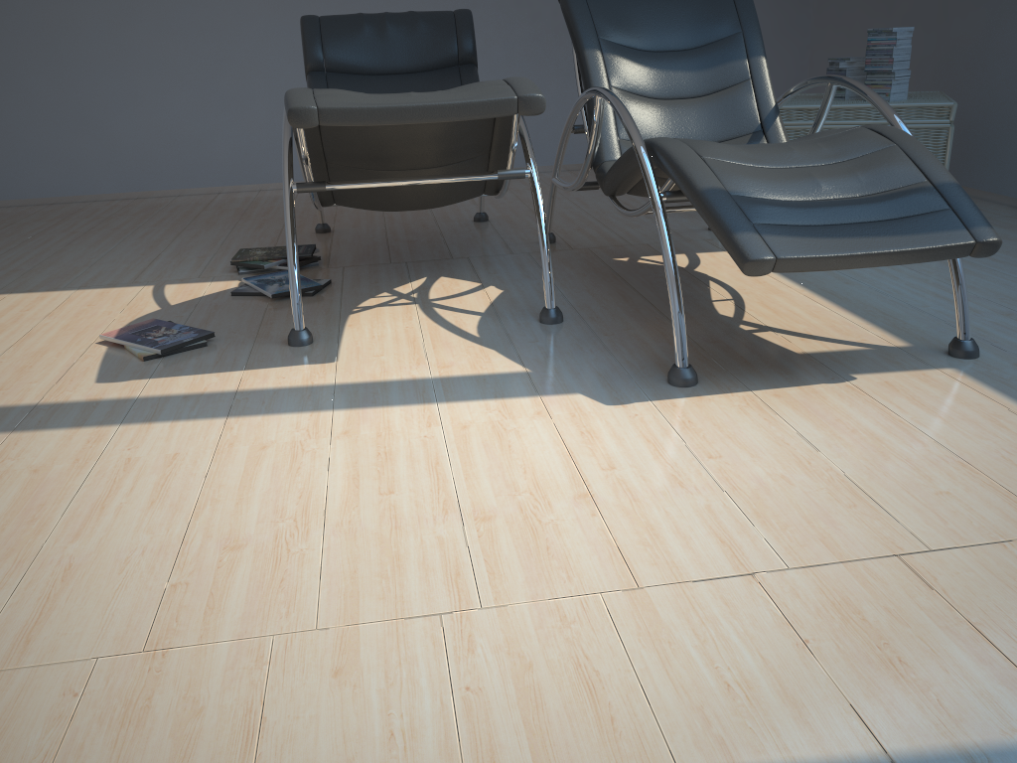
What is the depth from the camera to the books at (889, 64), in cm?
376.4
